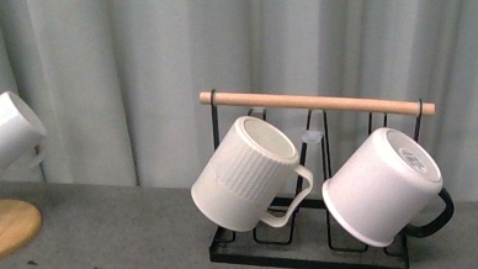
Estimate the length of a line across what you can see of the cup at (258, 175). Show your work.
Actual size ~ 11.4 cm
Endpoints: (224, 227), (285, 136)
Size in pixels = sqrt((285 - 224)**2 + (227 - 136)**2) = 110 px
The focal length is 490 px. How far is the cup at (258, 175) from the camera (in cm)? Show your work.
Distance = focal length * actual size / size in pixels = 490 * 11.4 / 110 = 50.8 cm
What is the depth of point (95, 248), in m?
0.587
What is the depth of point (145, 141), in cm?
69.6
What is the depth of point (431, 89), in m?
0.639
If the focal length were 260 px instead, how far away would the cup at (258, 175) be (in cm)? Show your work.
Distance = focal length * actual size / size in pixels = 260 * 11.4 / 110 = 26.9 cm
